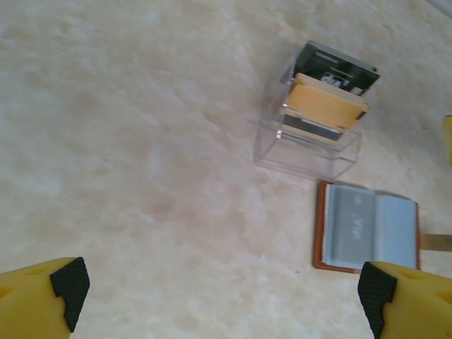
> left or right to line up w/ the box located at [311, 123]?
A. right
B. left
A.
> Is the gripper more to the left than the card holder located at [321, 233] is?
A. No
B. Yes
B.
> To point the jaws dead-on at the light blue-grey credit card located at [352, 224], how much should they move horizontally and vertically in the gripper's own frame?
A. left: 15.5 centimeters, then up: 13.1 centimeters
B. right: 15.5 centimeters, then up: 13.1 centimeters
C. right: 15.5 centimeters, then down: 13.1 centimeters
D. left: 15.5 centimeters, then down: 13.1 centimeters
C.
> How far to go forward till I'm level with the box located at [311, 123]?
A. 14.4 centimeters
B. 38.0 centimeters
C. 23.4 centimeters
C.
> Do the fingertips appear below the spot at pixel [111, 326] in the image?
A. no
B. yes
A.
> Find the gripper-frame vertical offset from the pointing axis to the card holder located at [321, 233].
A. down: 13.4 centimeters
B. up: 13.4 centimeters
A.
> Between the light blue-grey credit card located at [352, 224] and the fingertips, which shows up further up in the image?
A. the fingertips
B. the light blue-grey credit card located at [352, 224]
B.
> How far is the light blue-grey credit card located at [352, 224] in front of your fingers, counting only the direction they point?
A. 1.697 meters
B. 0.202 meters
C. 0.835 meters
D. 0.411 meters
B.
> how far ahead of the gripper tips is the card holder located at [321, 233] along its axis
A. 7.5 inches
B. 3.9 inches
A.
